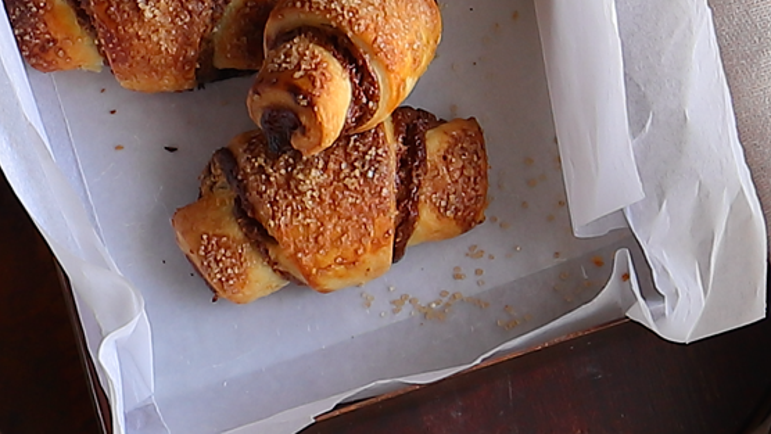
Let me know the depth of the golden brown pastry located at (x=333, y=205). Report lengths in centimetres.
=> 41.9
